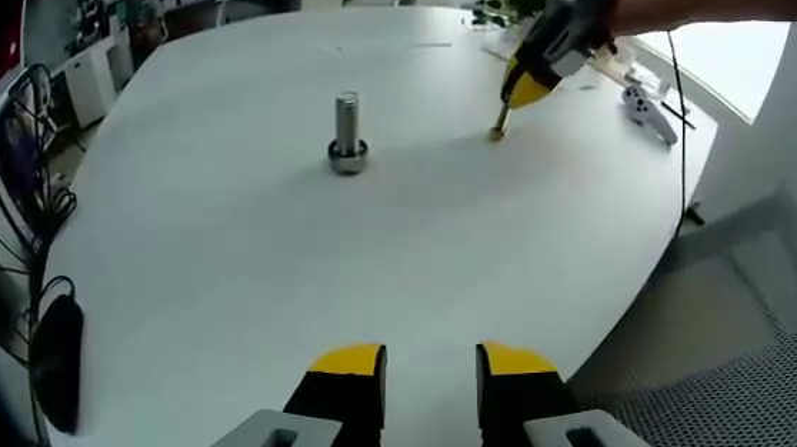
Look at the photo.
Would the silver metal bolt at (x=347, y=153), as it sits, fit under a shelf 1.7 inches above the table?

no

